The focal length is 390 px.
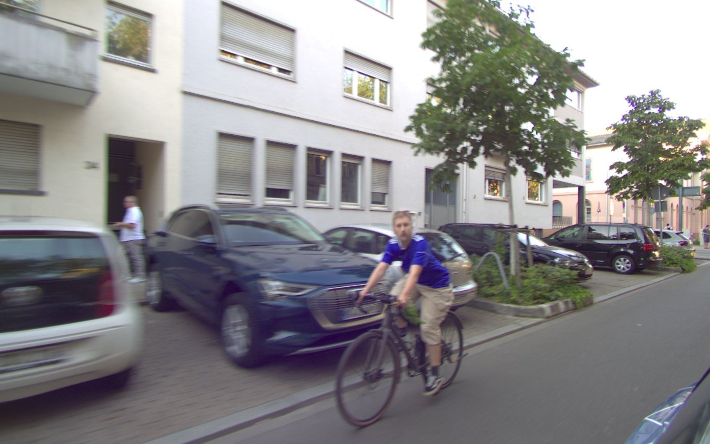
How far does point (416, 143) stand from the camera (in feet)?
23.8

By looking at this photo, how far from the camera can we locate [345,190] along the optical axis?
14.0 m

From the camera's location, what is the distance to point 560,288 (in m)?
7.78

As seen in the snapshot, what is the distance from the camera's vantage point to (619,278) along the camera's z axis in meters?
11.3

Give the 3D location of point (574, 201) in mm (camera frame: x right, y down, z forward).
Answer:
(20613, -1844, 37651)

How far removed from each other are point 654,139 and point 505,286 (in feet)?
41.2

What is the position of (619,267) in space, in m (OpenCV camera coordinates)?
(8.77, 1.45, 13.32)

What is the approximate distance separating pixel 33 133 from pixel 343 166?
8.84 metres

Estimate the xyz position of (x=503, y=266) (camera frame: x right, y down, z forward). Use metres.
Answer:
(3.39, 0.97, 9.10)

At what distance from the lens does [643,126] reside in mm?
16174

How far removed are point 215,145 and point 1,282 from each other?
24.7ft

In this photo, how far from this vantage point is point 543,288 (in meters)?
7.41

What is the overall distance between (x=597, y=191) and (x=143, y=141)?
1492 inches

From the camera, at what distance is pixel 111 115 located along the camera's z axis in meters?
8.19

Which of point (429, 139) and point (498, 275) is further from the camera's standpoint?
point (498, 275)

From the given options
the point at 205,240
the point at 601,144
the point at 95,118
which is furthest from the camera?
the point at 601,144

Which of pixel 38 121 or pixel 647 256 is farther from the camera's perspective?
pixel 647 256

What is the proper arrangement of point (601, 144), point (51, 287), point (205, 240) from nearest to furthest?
point (51, 287) → point (205, 240) → point (601, 144)

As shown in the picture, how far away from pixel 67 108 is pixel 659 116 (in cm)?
1942

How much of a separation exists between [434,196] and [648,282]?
8.80m

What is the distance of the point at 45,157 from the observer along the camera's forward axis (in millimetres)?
7419

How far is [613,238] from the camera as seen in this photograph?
44.4ft
